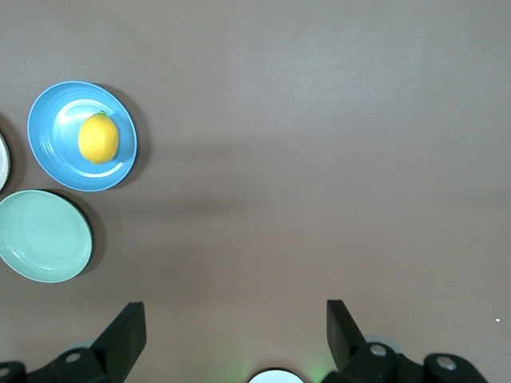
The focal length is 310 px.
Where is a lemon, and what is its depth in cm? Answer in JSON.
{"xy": [98, 136], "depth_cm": 51.5}
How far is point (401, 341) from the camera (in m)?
0.674
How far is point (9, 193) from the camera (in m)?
0.620
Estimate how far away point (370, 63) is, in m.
0.535
